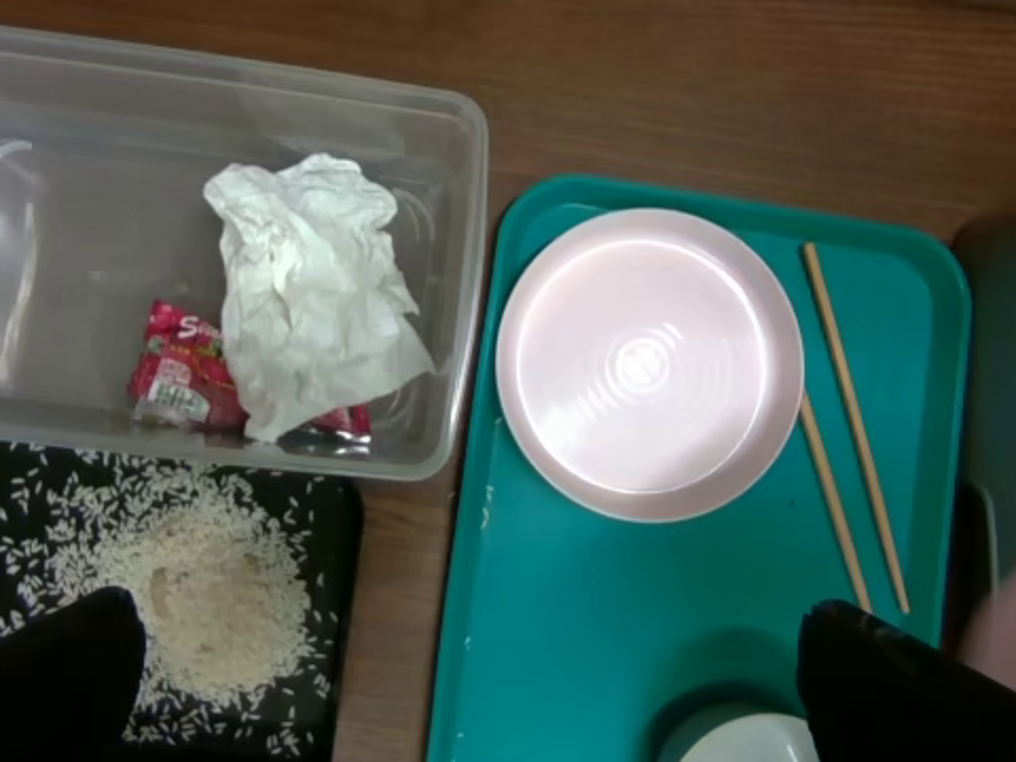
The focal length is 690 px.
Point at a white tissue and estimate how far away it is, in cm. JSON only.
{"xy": [324, 350], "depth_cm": 37.6}
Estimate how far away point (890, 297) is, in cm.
44.0
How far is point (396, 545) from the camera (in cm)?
41.4
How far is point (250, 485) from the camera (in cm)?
40.7
